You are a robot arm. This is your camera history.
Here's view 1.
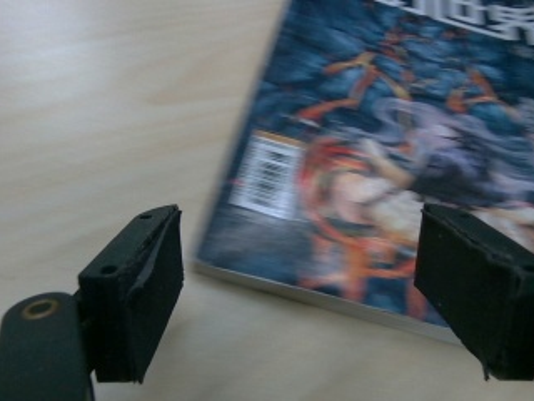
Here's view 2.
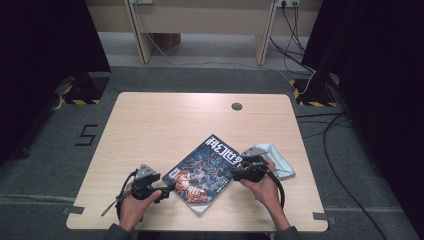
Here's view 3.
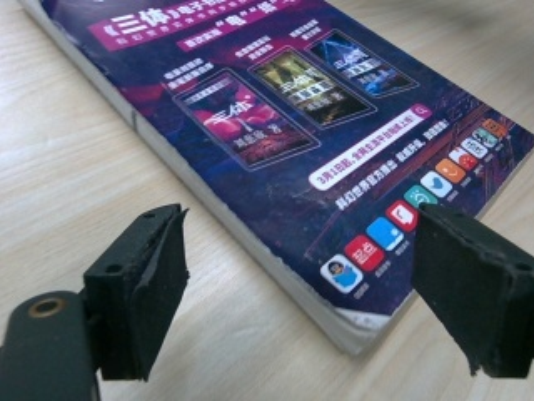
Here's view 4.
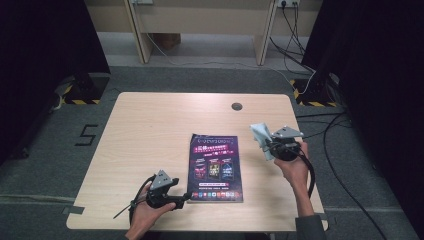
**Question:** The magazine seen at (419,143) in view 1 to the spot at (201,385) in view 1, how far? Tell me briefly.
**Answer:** Straight line: 143 mm.

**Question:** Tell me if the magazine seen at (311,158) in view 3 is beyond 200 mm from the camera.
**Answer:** no

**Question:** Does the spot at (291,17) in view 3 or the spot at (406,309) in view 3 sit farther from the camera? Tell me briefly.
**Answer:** My answer is the spot at (291,17) in view 3.

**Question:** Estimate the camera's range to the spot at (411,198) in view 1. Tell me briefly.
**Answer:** Approximately 157 mm.

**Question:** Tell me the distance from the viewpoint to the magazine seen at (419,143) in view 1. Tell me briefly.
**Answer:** Roughly 175 mm from the viewpoint.

